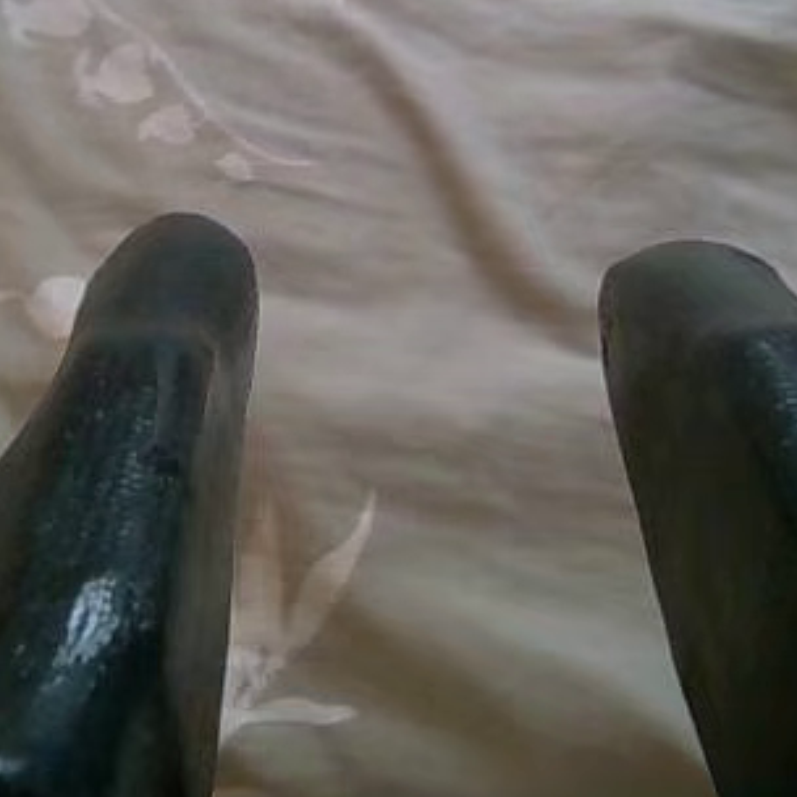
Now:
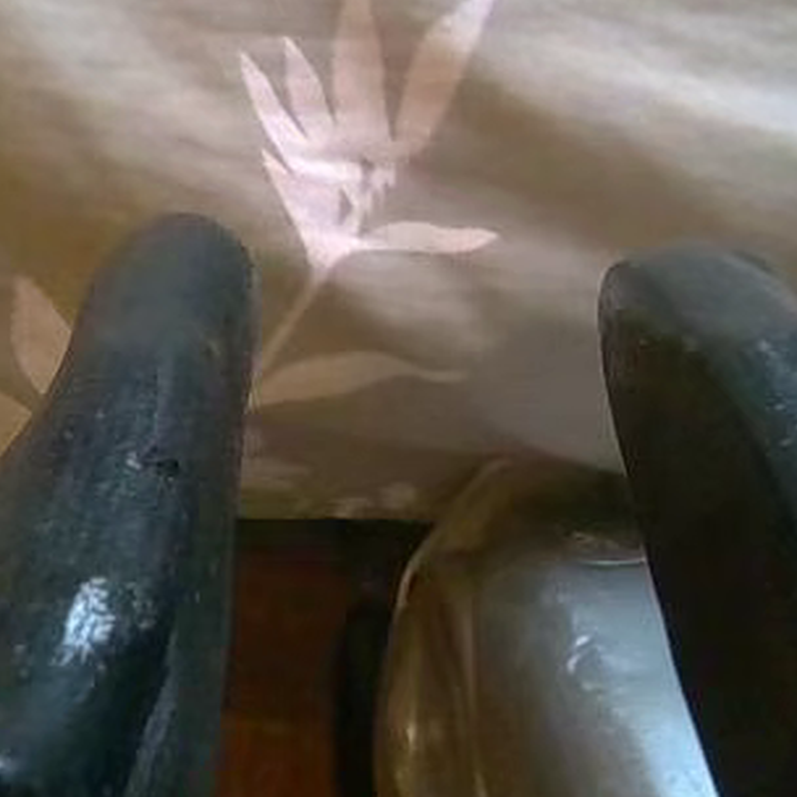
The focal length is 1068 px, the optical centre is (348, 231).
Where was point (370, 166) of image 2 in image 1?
[267, 653]
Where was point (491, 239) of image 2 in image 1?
[352, 715]
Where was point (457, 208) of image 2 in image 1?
[328, 690]
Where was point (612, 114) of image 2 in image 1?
[445, 631]
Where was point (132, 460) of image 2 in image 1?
on the gripper
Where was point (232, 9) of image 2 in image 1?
hidden
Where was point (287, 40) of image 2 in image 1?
hidden
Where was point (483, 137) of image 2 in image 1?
[349, 642]
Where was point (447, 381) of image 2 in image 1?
out of view
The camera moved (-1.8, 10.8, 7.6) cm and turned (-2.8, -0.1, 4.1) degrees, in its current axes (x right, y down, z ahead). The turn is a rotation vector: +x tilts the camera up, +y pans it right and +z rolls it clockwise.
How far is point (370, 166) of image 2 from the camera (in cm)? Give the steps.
Match in image 1: (267, 653)
Lens distortion: small
With the camera's turn undone = (267, 653) rotated by (2.8, 0.1, -4.1) degrees = (298, 598)
Shift in y = 598 − 166 = 432 px
Pixels from centre = 598 − 231 = 367 px
Depth = (focal length × move down − pixels from centre × move ahead) / shift = (1068 × 10.8 − 367 × 7.6) / 432 = (11534.4 − 2789.2) / 432 = 8745.2 / 432 = 20.2 cm
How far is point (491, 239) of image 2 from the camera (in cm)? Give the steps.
Match in image 1: (352, 715)
Lens distortion: small
With the camera's turn undone = (352, 715) rotated by (2.8, 0.1, -4.1) degrees = (386, 652)
Shift in y = 652 − 239 = 413 px
Pixels from centre = 652 − 231 = 421 px
Depth = (focal length × move down − pixels from centre × move ahead) / shift = (1068 × 10.8 − 421 × 7.6) / 413 = (11534.4 − 3199.6) / 413 = 8334.8 / 413 = 20.2 cm
